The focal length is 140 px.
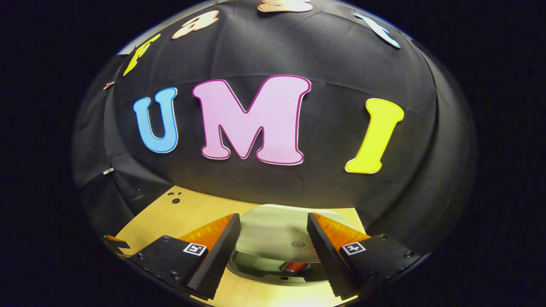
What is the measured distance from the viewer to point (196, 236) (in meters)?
0.08

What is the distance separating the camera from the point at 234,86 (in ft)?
1.03

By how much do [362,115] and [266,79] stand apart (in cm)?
28.5

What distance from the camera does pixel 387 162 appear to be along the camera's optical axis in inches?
14.32

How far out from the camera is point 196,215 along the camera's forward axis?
506 millimetres

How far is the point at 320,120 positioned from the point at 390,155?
307 millimetres

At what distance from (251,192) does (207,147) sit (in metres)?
0.27

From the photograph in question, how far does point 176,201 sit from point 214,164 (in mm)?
410

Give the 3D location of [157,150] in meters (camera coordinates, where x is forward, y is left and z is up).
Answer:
(0.448, 0.530, 0.035)

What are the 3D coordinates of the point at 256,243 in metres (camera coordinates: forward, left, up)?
(0.132, 0.021, -0.118)

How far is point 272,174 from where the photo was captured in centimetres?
46.6

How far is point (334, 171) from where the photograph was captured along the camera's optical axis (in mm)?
423

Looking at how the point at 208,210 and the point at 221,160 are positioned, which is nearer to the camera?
the point at 221,160

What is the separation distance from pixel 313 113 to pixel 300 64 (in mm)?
157

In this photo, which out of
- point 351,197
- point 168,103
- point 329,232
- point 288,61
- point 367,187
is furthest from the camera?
point 351,197

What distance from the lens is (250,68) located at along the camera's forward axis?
284 millimetres

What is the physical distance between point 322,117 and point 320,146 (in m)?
0.10

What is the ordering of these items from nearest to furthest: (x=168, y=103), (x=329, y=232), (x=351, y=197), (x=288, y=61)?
(x=329, y=232), (x=288, y=61), (x=168, y=103), (x=351, y=197)

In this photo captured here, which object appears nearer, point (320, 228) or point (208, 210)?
point (320, 228)

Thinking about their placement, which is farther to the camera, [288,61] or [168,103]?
[168,103]

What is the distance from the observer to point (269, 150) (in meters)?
0.41

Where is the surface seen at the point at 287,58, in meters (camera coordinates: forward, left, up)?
(0.259, -0.036, 0.290)

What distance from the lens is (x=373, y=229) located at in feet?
1.67
